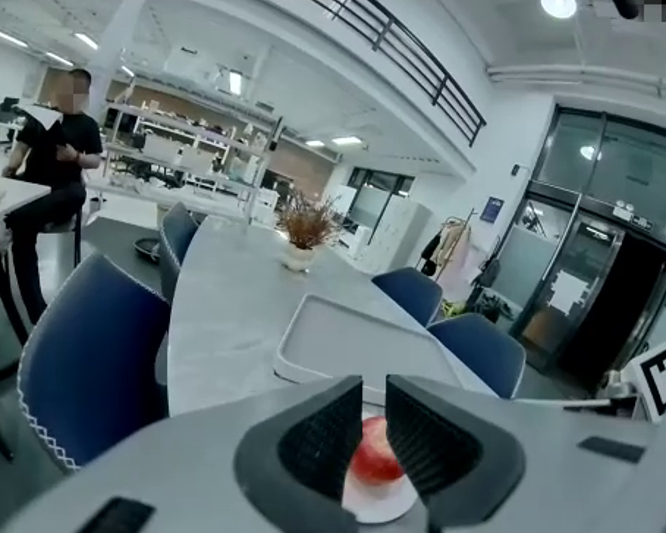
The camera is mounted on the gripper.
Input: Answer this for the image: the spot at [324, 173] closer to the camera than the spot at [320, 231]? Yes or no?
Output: no
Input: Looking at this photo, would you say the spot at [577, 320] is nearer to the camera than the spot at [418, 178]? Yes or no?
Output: yes
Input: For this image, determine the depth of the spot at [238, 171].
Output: around 2.46 metres
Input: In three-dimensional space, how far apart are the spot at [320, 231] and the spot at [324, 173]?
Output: around 5.50 metres
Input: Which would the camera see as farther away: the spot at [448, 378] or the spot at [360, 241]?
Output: the spot at [360, 241]
